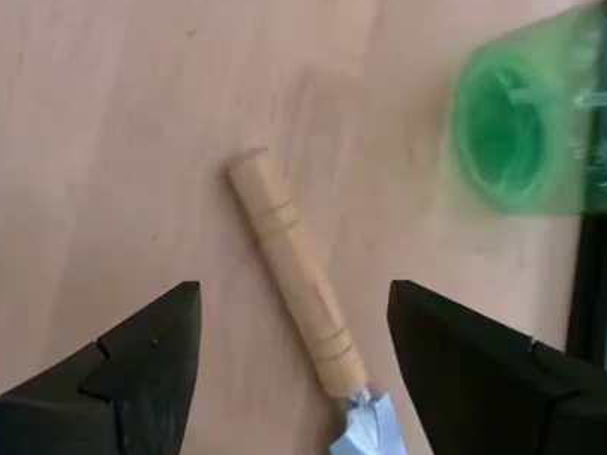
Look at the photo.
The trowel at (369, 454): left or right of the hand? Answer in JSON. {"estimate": "right"}
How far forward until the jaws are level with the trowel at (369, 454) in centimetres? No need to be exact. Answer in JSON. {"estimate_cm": 4}
